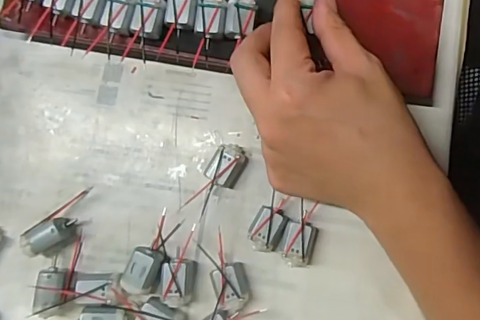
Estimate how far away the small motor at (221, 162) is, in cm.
30.7
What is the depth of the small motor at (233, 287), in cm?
29.3
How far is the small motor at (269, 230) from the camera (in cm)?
30.0
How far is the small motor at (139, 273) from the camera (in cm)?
29.4
